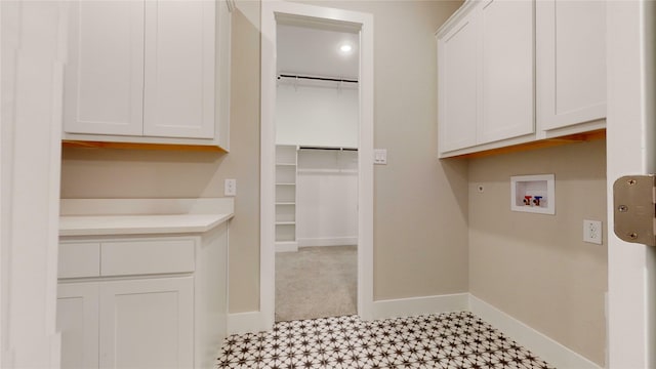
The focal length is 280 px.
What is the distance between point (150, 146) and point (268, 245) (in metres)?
0.97

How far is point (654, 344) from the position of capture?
312 mm

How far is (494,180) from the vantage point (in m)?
1.97

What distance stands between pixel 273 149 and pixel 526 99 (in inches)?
60.1

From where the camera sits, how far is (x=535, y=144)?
1.50 metres

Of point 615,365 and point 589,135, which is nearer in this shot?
point 615,365

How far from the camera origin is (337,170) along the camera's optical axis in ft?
15.5

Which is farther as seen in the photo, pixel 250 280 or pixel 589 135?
pixel 250 280

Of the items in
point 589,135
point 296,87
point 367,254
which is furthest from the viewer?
point 296,87

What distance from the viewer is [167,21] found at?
153cm

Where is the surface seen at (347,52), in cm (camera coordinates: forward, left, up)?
(360, -26, 172)

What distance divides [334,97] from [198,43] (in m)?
3.26

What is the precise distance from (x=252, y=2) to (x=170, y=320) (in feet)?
6.65

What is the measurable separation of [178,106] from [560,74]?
6.36ft

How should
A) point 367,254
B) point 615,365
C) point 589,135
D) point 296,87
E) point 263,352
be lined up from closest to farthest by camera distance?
point 615,365
point 589,135
point 263,352
point 367,254
point 296,87

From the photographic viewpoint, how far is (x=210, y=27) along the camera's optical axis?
1.58 meters

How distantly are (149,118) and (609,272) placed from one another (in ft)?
6.08

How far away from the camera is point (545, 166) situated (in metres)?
1.60

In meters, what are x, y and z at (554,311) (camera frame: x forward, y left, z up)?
(1.55, -1.27, -0.71)

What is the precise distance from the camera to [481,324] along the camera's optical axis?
6.54 ft

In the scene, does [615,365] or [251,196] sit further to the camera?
[251,196]

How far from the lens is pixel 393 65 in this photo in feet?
7.04

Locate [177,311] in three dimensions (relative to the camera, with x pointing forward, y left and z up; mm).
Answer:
(1225, 668, -563)
